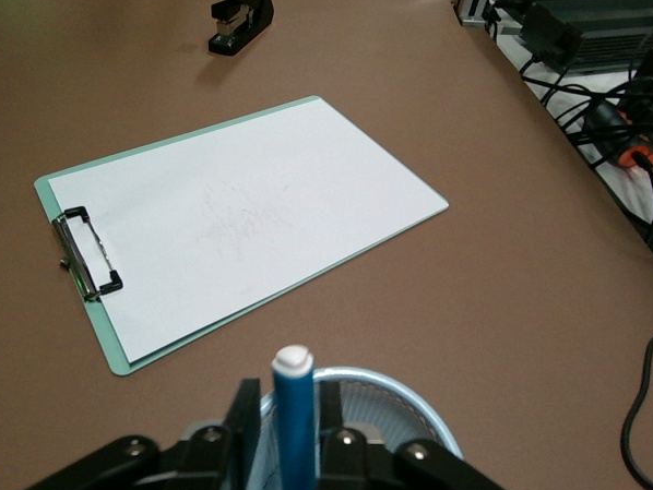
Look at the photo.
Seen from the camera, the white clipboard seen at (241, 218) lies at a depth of thirty-six centimetres.
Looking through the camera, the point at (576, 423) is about twenty-seven centimetres away.
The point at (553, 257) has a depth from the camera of thirty-seven centimetres.
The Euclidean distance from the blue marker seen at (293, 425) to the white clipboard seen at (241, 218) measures twenty-five centimetres.
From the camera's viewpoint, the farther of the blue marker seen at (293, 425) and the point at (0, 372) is the point at (0, 372).
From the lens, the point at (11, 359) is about twenty-six centimetres away.
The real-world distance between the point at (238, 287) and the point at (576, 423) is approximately twenty-four centimetres.
